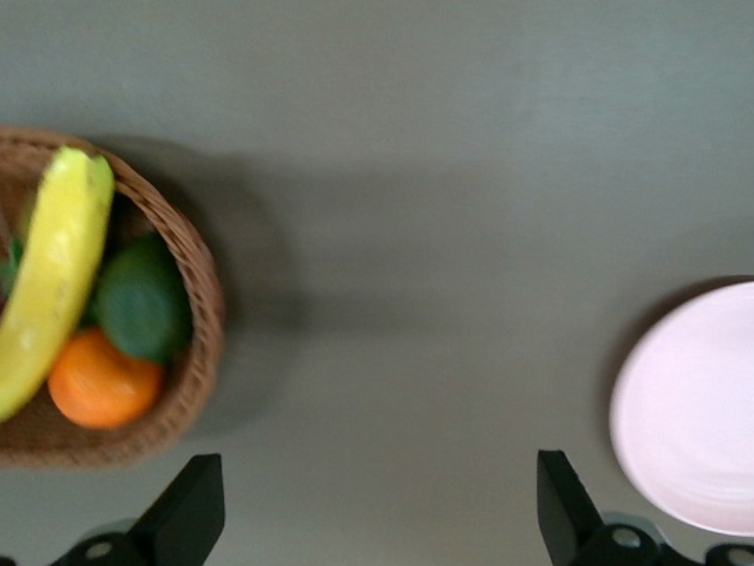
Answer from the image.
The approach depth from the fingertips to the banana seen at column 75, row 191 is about 0.157 meters.
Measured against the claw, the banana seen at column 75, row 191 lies left.
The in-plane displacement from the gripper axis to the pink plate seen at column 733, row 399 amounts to 0.246 meters to the right and 0.063 meters down.
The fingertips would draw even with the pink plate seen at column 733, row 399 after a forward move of 0.218 meters.
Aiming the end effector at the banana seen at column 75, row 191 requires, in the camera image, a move up.
